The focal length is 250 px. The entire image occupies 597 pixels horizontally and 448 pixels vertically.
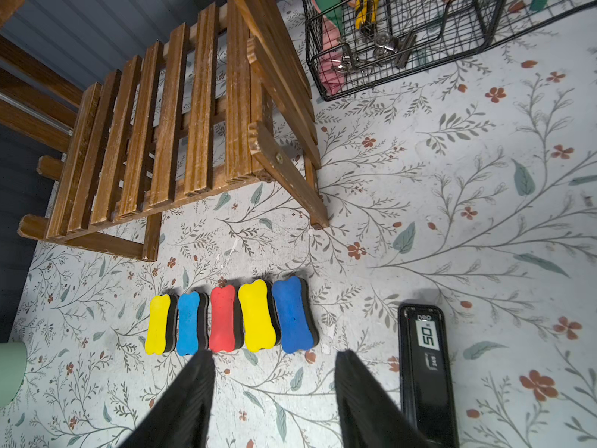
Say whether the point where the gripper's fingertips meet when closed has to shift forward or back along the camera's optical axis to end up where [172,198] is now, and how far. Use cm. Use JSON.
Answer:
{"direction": "forward", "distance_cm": 11.4}

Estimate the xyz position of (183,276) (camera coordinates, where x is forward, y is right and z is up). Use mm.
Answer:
(367, -176, -74)

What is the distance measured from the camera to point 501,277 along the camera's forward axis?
0.784 feet

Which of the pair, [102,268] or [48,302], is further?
[48,302]

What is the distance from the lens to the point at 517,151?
0.862 ft

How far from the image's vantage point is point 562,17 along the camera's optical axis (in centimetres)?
28.1

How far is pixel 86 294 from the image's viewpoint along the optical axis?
0.44m

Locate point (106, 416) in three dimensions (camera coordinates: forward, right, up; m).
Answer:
(0.345, -0.281, -0.262)

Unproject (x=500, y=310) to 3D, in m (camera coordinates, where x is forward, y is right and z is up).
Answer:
(0.233, 0.171, -0.069)

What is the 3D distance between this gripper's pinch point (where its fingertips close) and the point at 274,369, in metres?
0.21

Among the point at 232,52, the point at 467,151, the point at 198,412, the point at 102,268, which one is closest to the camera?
the point at 198,412

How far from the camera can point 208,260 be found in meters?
0.36

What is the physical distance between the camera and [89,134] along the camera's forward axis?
30.4cm

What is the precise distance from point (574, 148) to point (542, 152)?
0.02 m

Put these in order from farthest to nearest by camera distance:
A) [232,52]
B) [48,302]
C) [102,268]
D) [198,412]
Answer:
1. [48,302]
2. [102,268]
3. [232,52]
4. [198,412]

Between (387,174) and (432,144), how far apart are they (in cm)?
5.5

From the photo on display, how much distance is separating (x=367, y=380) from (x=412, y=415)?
15.5 cm

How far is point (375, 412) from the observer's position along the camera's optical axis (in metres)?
0.07

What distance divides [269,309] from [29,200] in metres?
0.74

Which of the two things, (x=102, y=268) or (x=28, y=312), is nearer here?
(x=102, y=268)

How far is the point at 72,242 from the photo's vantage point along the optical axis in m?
0.28

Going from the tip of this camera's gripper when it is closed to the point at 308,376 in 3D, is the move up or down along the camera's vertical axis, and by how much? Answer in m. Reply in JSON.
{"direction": "down", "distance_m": 0.100}

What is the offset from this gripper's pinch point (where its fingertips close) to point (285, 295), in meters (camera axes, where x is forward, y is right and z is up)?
(0.182, -0.008, -0.024)

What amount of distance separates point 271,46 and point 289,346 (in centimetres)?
27.1

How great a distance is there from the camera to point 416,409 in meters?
0.19

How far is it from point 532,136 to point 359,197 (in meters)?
0.17

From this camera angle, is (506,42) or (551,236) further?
(506,42)
